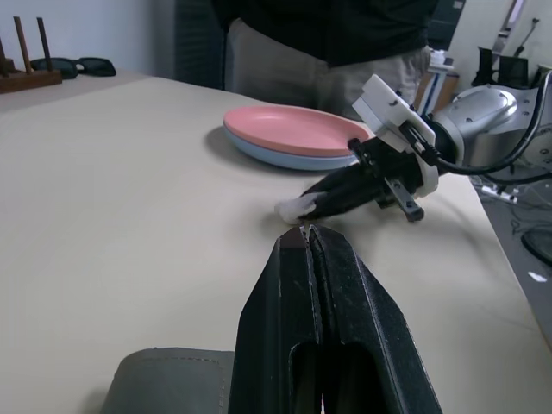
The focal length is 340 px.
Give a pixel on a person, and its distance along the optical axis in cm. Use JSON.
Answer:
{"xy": [327, 42], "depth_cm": 69.4}

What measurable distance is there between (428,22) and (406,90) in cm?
13.7

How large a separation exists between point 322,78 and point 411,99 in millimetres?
207

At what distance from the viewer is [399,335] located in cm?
6.2

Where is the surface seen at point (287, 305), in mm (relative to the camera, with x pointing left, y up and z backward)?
(-2, -18, -63)

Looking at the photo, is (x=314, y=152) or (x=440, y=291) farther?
(x=314, y=152)

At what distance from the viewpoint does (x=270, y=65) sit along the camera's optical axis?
77.5 centimetres

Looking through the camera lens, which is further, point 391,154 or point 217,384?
point 391,154

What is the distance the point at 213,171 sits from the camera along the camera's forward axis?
1.226 ft

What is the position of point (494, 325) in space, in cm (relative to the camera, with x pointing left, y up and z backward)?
(-15.3, -8.3, -23.5)

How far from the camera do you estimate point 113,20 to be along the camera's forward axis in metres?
0.820

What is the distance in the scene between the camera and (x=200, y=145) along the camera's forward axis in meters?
0.429

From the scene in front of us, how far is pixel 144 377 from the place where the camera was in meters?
0.142

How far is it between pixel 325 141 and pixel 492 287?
0.933 feet

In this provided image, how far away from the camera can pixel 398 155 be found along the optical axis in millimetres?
276

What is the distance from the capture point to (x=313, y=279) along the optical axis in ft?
0.234

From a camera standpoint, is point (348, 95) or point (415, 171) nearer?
point (415, 171)

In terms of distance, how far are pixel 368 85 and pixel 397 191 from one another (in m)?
0.085

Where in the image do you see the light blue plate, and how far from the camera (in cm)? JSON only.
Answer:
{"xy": [277, 158], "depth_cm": 38.8}
